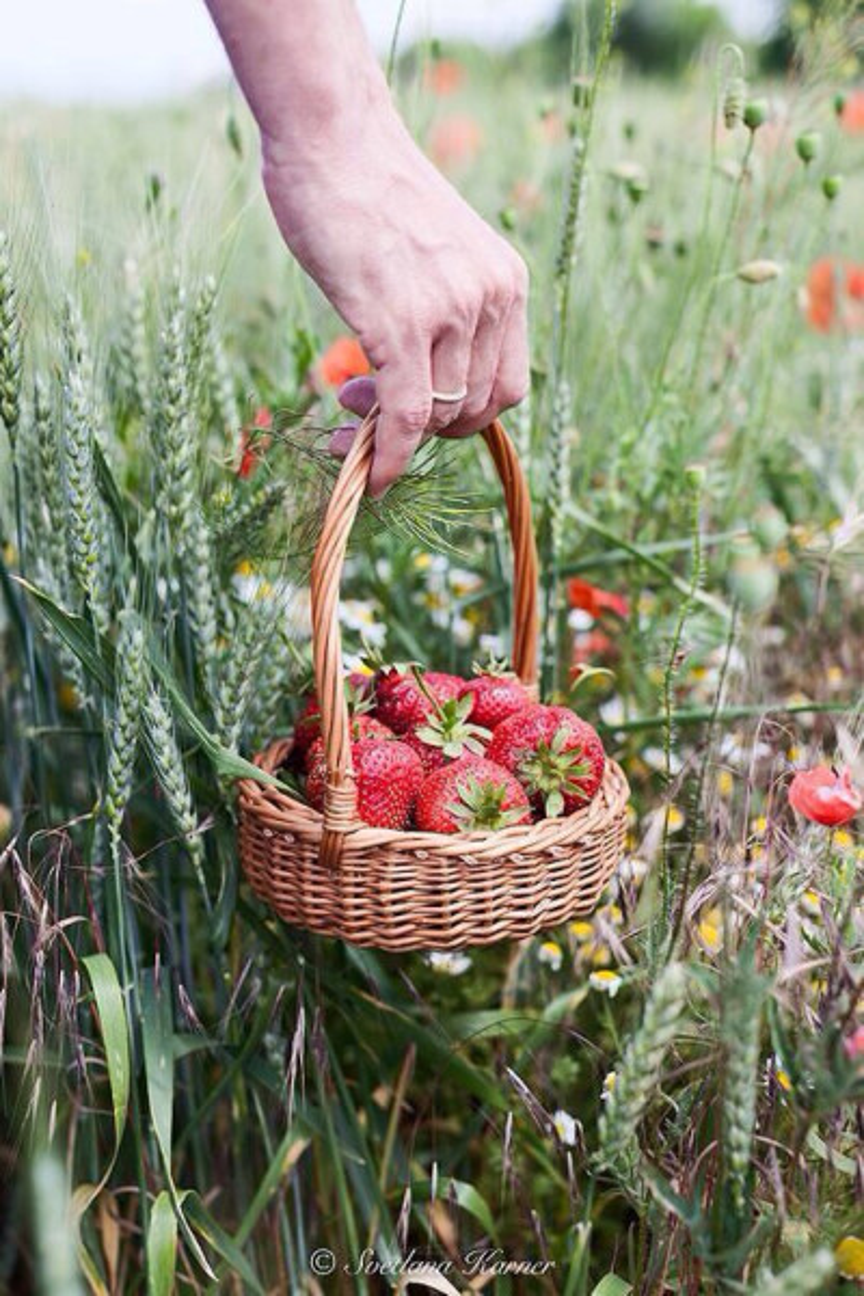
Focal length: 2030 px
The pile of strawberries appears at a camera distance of ninety-two centimetres.
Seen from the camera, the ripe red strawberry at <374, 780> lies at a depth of eighty-nine centimetres.
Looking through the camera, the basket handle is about eighty-five centimetres away.
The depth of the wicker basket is eighty-six centimetres.
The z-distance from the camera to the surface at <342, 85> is eighty-five centimetres.
